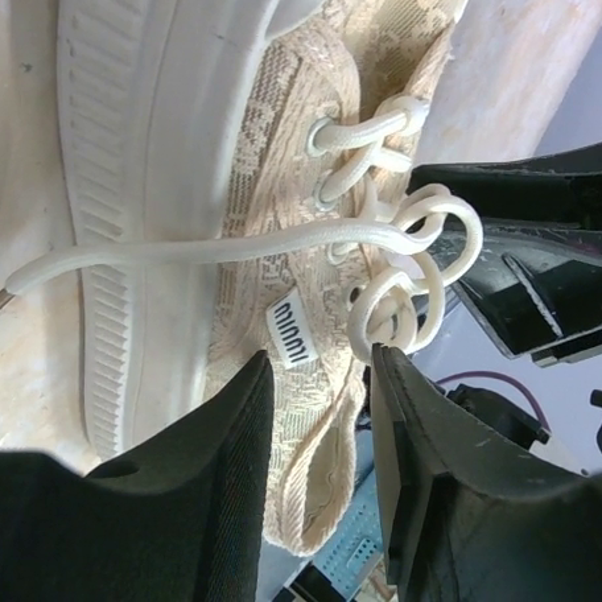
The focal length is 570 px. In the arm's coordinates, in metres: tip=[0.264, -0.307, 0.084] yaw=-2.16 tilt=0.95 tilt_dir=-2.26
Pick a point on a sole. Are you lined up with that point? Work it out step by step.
Sole: pixel (165, 28)
Going straight down, the gripper lands at: (310, 347)
Gap right in the picture: about 0.002 m
Gap up in the picture: about 0.077 m
Picture right, in the arm's axes = (cos(yaw), sin(yaw)) = (cos(-2.16), sin(-2.16)) = (-0.556, -0.831)
Picture up, in the arm's axes = (-sin(yaw), cos(yaw)) = (0.831, -0.556)
Move = gap right * picture right + gap up * picture up = 0.002 * (-0.556, -0.831) + 0.077 * (0.831, -0.556) = (0.063, -0.044) m
Goal = tip + move = (0.264, -0.307) + (0.063, -0.044) = (0.327, -0.351) m
Distance to move = sqrt(0.063^2 + (-0.044)^2) = 0.077 m
Lined up (within 0.02 m)? 0.077 >= 0.02, so no
